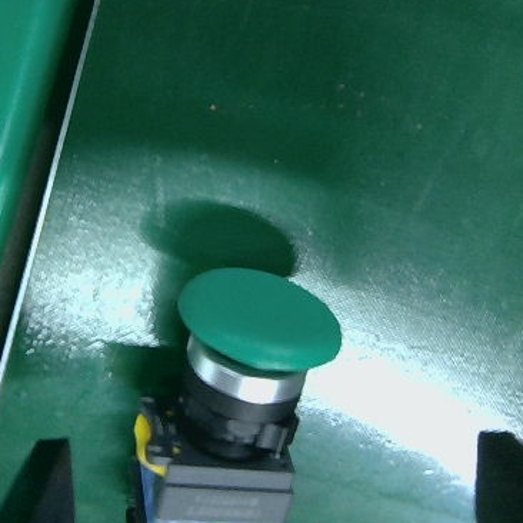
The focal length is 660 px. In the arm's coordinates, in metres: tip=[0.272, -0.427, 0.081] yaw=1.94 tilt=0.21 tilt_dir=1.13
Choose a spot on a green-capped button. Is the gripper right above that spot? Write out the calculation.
Green-capped button: pixel (253, 316)
Where the gripper would land: (268, 449)
Error right in the image ~ -0.003 m
Error up in the image ~ 0.033 m
Image right, in the arm's axes = (cos(yaw), sin(yaw)) = (cos(1.94), sin(1.94)) = (-0.361, 0.933)
Image up, in the arm's axes = (-sin(yaw), cos(yaw)) = (-0.933, -0.361)
Move = error right * image right + error up * image up = -0.003 * (-0.361, 0.933) + 0.033 * (-0.933, -0.361) = (-0.030, -0.015) m
Target = tip + move = (0.272, -0.427) + (-0.030, -0.015) = (0.242, -0.442) m
Length of the move = sqrt((-0.030)**2 + (-0.015)**2) = 0.034 m
Lined up (within 0.02 m)? 0.034 >= 0.02, so no
